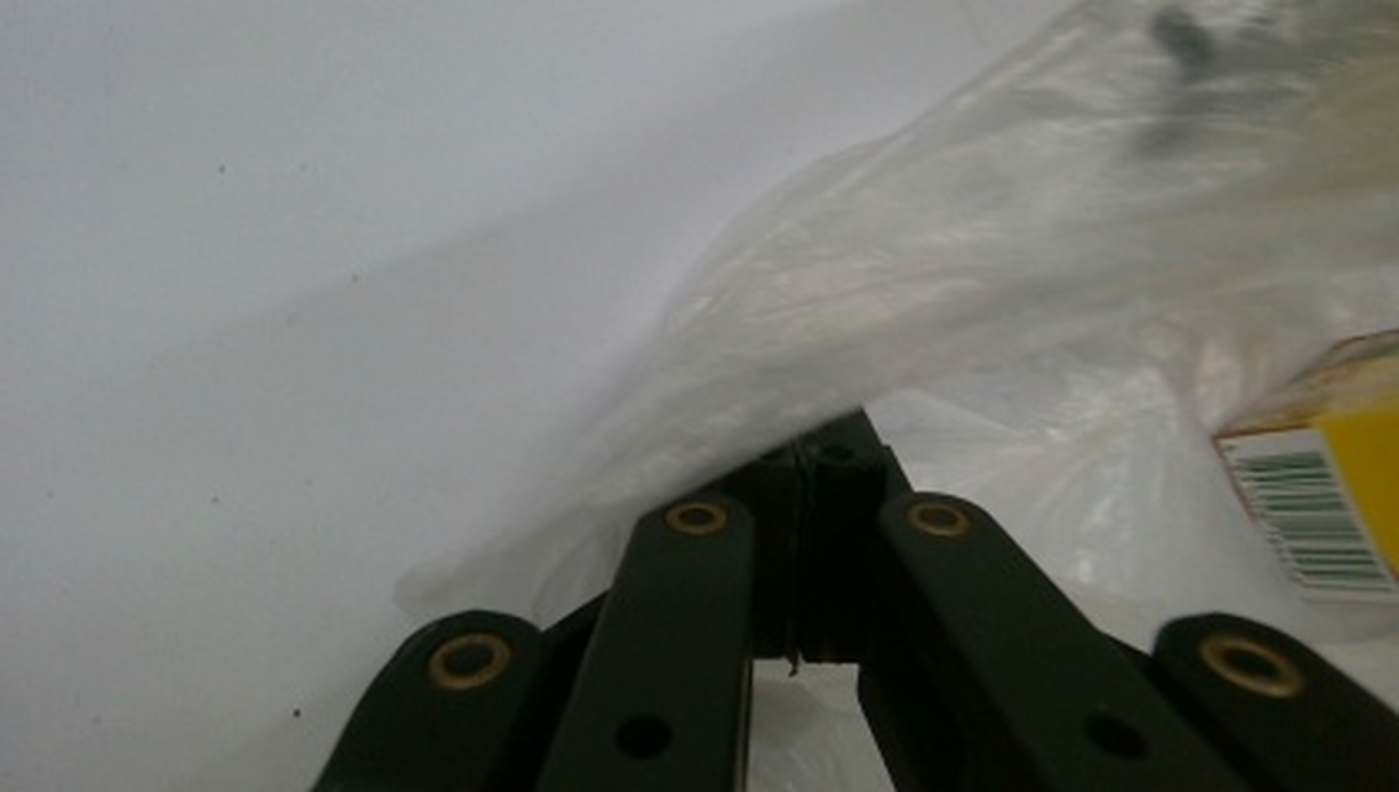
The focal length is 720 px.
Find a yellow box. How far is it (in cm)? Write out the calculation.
Location: (1308, 450)
Edges: (1306, 371), (1306, 595)
Span in pixels = 595 − 371 = 224 px
Physical span ≈ 5.0 cm
Distance = focal length × physical span / span in pixels = 720 × 5.0 / 224 = 16.1 cm
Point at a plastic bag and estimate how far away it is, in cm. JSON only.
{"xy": [1070, 255], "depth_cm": 14.9}
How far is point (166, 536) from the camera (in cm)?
10.0
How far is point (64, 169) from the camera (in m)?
0.105
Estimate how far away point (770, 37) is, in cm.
14.7
